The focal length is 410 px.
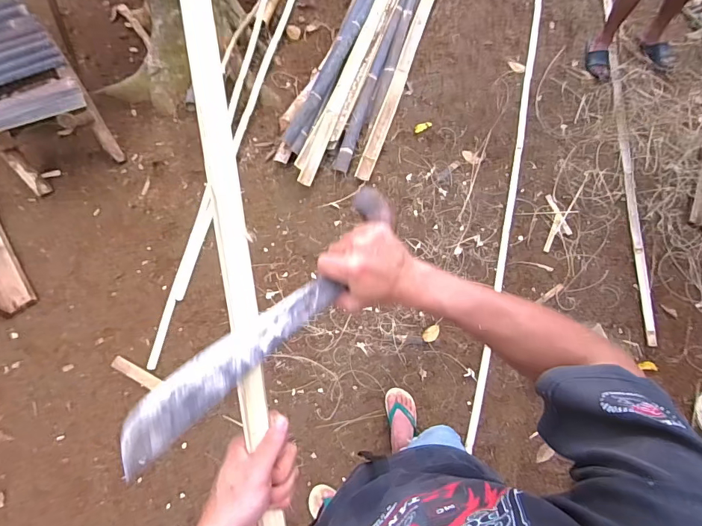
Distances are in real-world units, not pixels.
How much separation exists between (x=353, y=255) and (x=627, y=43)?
7.874 ft

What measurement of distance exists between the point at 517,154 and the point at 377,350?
1.099 metres

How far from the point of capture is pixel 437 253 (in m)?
1.685

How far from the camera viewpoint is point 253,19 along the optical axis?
2.180 meters

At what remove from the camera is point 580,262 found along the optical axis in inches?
63.73

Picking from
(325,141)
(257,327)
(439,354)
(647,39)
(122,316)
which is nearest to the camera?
(257,327)

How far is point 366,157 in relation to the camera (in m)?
1.876

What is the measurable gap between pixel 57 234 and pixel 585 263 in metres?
2.192

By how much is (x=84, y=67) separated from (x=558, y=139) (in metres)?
2.302

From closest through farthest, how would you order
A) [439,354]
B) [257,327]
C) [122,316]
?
[257,327], [439,354], [122,316]

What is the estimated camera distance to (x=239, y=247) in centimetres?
42.2

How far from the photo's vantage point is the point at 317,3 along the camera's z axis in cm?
226.2

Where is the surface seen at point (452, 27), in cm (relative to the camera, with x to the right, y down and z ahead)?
(53.7, -121.7, 220.8)

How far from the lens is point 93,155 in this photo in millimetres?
2066

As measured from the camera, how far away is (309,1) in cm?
226.9

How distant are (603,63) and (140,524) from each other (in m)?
2.850

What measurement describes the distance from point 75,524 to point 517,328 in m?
1.674

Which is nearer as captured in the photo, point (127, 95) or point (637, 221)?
point (637, 221)

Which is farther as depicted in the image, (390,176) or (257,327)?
(390,176)

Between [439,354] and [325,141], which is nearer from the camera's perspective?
[439,354]

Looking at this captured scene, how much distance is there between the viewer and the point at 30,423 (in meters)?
1.570

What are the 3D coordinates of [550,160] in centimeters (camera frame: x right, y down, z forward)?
(91.4, -46.3, 184.6)

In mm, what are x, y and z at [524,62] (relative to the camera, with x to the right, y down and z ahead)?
(887, -1008, 2102)
